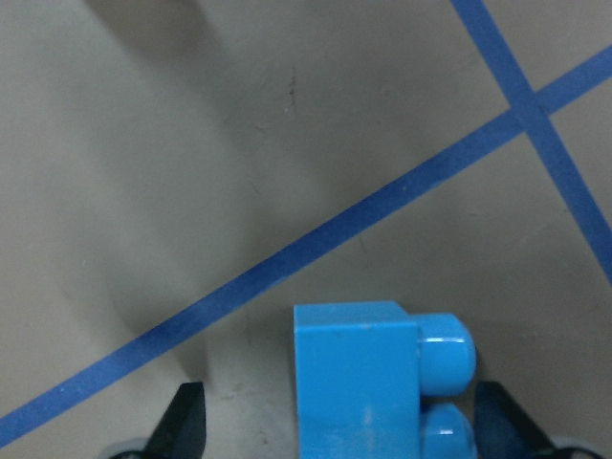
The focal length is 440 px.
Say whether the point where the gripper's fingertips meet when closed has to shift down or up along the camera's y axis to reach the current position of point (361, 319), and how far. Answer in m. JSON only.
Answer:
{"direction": "up", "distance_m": 0.030}

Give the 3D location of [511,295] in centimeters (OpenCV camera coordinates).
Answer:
(7.5, 2.4, 16.5)

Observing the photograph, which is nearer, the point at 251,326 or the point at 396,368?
the point at 396,368

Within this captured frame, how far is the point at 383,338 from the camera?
13.3cm

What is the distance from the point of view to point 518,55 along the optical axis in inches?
6.28

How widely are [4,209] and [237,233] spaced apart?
8.4 cm

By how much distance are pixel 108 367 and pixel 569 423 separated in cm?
17.5

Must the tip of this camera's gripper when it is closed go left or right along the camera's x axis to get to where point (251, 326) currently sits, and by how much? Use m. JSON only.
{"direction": "left", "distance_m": 0.033}

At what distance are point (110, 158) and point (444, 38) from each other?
5.00 inches

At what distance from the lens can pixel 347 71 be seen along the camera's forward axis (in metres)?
0.16

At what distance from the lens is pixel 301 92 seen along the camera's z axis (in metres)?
0.16

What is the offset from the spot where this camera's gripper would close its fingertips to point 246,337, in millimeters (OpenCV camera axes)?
(-35, -18, 4)

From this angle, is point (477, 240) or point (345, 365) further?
point (477, 240)

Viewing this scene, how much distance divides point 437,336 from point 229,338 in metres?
0.07

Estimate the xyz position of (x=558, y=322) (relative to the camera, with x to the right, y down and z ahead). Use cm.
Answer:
(9.4, 3.4, 16.6)

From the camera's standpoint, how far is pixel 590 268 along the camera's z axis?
16.5 centimetres

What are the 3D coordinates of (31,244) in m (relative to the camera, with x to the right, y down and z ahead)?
(-0.100, 0.005, 0.160)

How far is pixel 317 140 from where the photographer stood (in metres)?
0.16

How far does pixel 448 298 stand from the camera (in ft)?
0.54

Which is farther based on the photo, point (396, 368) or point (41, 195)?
point (41, 195)

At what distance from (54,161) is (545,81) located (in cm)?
17.9

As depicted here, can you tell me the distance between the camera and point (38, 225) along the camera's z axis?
160mm

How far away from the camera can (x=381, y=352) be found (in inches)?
5.26

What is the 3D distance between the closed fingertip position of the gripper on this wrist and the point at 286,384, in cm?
2.1

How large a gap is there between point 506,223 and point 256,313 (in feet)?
0.32
